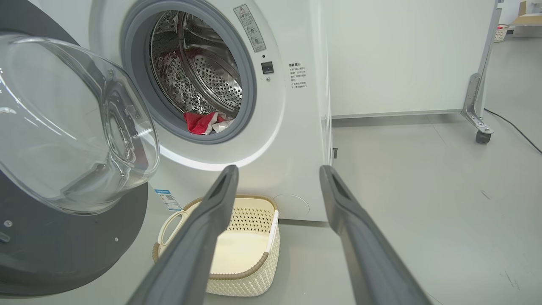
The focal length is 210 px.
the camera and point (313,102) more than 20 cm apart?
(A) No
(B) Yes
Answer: B
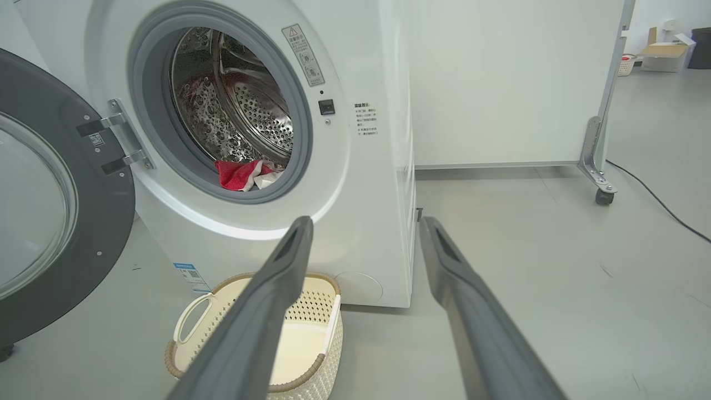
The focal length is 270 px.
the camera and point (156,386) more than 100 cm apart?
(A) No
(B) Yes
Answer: A
